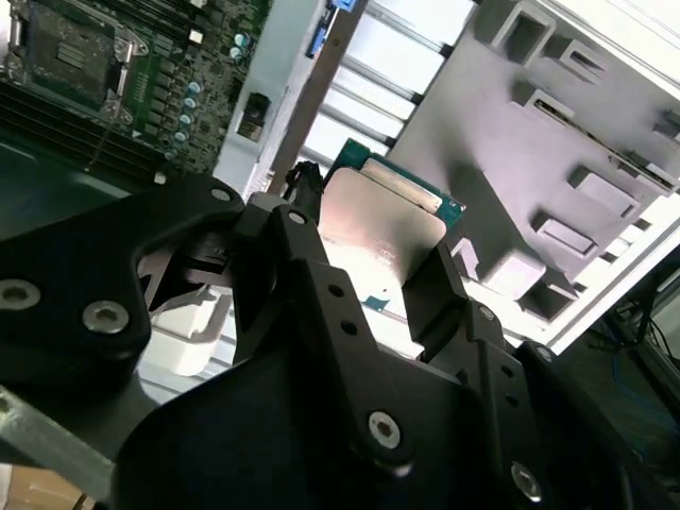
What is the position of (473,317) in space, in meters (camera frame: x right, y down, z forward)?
(0.038, 0.018, 0.117)

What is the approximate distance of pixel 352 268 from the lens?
0.15 m

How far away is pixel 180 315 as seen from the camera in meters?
0.24

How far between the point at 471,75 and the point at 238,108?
8.30 inches

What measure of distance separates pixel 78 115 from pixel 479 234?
12.54 inches

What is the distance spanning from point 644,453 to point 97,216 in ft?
8.02

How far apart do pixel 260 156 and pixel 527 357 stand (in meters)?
0.13

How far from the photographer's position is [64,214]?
0.31 metres

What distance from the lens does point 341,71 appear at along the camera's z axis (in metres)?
0.32

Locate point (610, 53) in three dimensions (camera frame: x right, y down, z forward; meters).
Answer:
(0.196, -0.143, 0.300)

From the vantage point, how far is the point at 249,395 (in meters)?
0.07

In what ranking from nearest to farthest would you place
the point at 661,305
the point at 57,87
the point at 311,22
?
the point at 311,22 < the point at 57,87 < the point at 661,305

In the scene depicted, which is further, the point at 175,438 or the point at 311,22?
the point at 311,22

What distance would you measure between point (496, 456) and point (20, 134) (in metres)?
0.41

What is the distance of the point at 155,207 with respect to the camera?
93 millimetres

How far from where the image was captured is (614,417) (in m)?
1.74

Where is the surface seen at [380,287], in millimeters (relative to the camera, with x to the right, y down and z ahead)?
(16, 13, 156)

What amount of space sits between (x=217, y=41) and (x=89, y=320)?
286 millimetres

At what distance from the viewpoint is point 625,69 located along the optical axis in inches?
12.01

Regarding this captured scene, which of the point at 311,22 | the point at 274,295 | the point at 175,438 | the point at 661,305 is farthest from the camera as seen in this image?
the point at 661,305

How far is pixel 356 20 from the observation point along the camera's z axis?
29.1 cm

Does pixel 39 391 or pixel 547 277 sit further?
pixel 547 277

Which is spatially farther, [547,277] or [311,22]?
[547,277]
